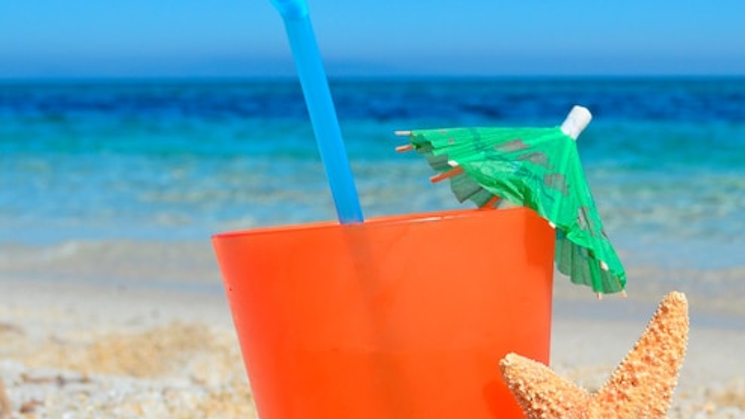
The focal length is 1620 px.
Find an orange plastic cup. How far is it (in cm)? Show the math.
Pixel: (391, 341)
Opposite edges: (243, 356), (548, 323)
Size in pixels = sqrt((548 - 243)^2 + (356 - 323)^2) = 307 px
Actual size ≈ 7.8 cm
Distance = focal length * actual size / size in pixels = 1620 * 7.8 / 307 = 41.2 cm
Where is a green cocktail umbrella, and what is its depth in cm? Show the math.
Pixel: (530, 186)
Opposite edges: (409, 131), (623, 270)
Size in pixels = sqrt((623 - 409)^2 + (270 - 131)^2) = 255 px
Actual size ≈ 6.8 cm
Distance = focal length * actual size / size in pixels = 1620 * 6.8 / 255 = 43.2 cm
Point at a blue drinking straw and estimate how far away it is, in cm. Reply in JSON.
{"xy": [297, 38], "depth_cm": 40.1}
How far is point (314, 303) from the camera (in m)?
0.408
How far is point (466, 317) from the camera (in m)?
0.415
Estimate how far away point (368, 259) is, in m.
0.404
